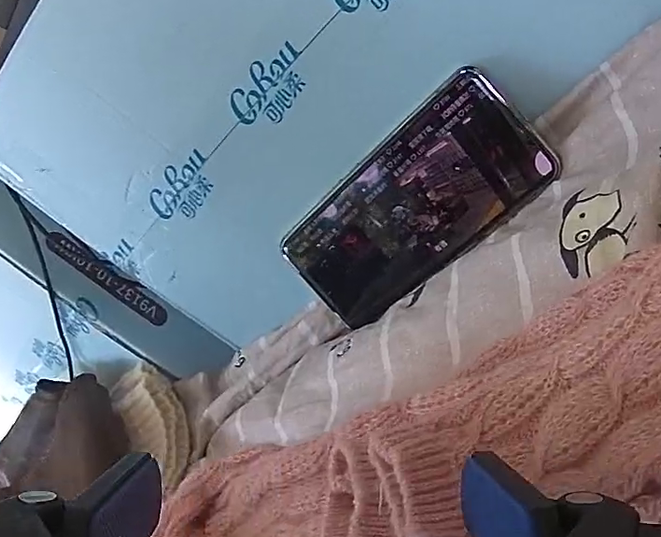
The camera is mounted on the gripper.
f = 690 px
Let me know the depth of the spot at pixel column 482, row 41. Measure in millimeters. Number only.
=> 341
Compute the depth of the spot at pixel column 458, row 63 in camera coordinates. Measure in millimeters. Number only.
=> 349
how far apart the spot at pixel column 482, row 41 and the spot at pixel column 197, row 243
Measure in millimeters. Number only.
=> 212
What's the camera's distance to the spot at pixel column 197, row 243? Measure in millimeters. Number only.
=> 434
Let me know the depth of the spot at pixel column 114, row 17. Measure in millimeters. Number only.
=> 356
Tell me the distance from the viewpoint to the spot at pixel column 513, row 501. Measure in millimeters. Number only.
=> 106
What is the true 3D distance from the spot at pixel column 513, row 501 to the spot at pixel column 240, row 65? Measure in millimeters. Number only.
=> 309
